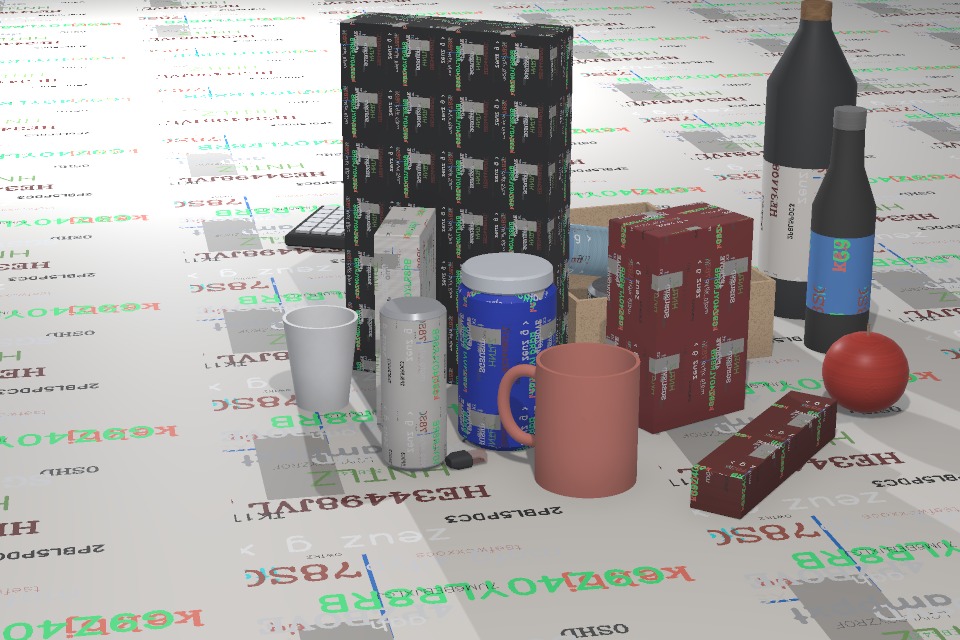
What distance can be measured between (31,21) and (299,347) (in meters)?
2.134

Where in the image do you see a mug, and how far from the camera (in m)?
(580,418), 1.450 m

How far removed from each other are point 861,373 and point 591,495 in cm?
29.1

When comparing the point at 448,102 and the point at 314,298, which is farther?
the point at 314,298

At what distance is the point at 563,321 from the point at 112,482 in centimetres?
43.8

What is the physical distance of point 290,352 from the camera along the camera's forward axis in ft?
5.364

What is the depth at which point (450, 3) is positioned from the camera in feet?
12.356

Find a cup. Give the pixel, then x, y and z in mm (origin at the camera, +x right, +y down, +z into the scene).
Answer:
(321, 355), at (-136, 31, 1620)

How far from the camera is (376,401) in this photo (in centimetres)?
160.8

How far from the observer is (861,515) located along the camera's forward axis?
56.75 inches

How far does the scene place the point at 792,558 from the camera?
4.495 ft

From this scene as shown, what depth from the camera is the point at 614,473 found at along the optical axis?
1.470 metres

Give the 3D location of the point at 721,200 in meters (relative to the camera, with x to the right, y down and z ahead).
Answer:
(0.298, -0.148, 2.325)

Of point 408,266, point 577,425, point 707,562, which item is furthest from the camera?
point 408,266

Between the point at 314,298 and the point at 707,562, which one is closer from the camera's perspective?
the point at 707,562

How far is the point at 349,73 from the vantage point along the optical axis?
1.656m

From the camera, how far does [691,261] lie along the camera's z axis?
156.8 centimetres

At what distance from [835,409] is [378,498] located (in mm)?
398

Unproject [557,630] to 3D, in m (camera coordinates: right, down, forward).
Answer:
(0.052, 0.209, 1.265)
